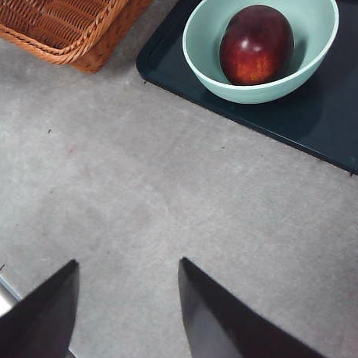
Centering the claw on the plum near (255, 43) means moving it 103 millimetres to the right and 76 millimetres up.
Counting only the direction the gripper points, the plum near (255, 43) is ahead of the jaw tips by 202 millimetres.
